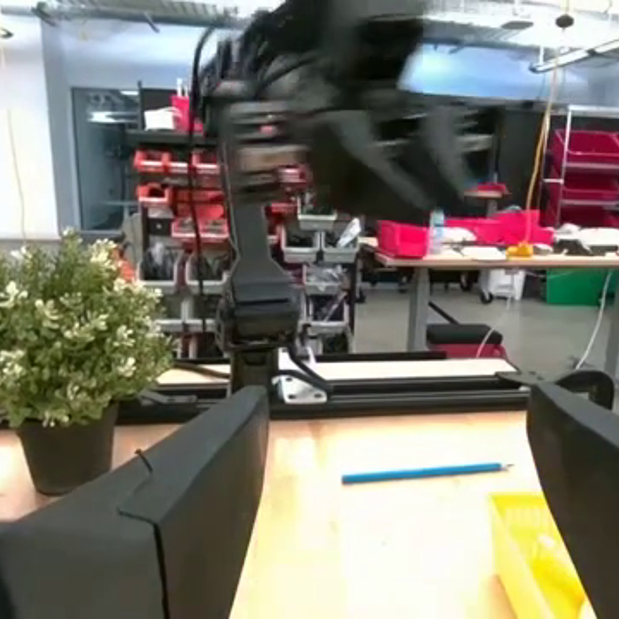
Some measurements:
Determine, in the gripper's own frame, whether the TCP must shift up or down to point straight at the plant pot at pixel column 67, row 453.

down

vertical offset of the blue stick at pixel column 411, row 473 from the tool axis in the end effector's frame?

27.9 cm down

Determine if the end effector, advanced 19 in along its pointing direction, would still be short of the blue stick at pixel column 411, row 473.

no

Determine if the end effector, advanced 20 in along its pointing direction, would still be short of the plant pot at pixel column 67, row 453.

no

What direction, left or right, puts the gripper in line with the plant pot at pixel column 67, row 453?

left

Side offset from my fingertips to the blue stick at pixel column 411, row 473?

5.5 cm right

